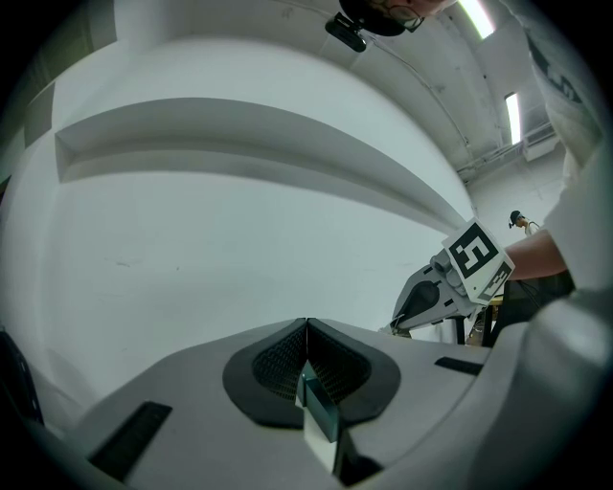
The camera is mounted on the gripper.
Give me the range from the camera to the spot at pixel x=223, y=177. around 15.0 inches
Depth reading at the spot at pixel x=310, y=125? around 15.2 inches
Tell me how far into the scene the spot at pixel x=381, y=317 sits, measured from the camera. around 19.7 inches
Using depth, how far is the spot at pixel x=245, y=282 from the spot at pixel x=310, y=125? around 20.2 inches
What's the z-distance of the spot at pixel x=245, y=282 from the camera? around 13.8 inches
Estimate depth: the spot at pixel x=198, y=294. around 11.7 inches
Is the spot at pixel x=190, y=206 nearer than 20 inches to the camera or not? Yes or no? yes
